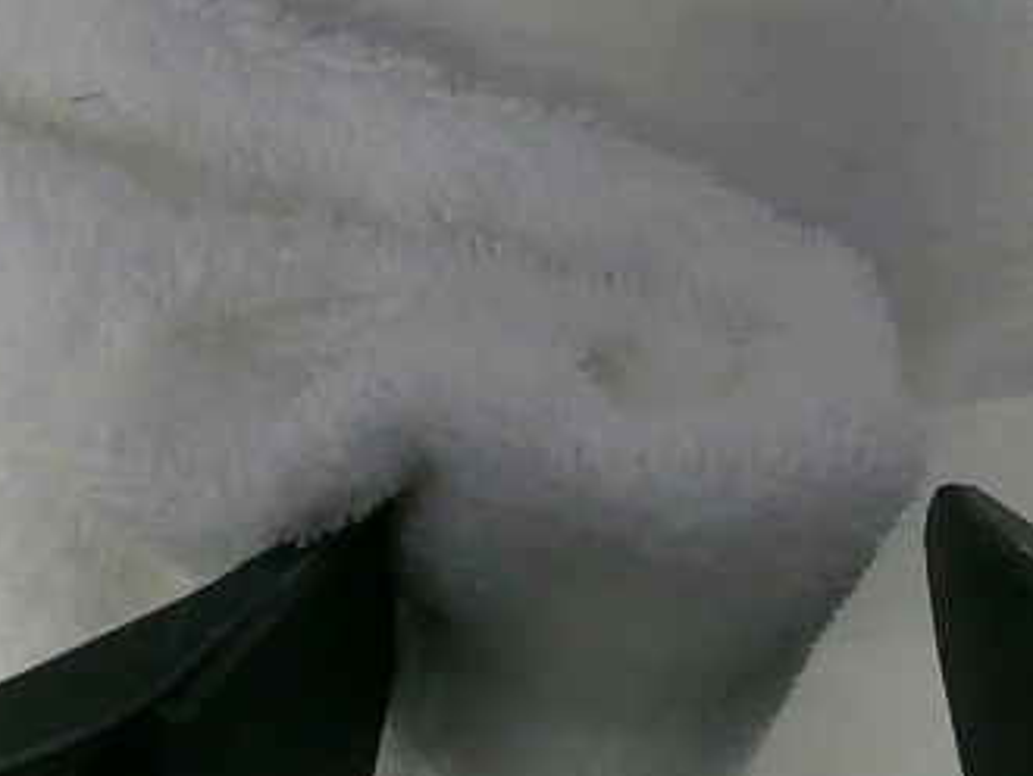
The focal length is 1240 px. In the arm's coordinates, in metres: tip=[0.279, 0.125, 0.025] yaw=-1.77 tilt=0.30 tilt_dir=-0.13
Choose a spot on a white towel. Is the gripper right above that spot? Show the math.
White towel: at (76, 276)
Going straight down, the gripper lands at: (664, 515)
Offset right in the picture ≈ -0.065 m
Offset up in the picture ≈ 0.031 m
Picture right, in the arm's axes = (cos(yaw), sin(yaw)) = (cos(-1.77), sin(-1.77)) = (-0.198, -0.980)
Picture up, in the arm's axes = (-sin(yaw), cos(yaw)) = (0.980, -0.198)
Move = offset right × picture right + offset up × picture up = -0.065 × (-0.198, -0.980) + 0.031 × (0.980, -0.198) = (0.043, 0.058) m
New position = tip + move = (0.279, 0.125) + (0.043, 0.058) = (0.322, 0.183) m
Length of the move = √(0.043² + 0.058²) = 0.072 m
Lined up (within 0.02 m)? 0.072 ≥ 0.02, so no
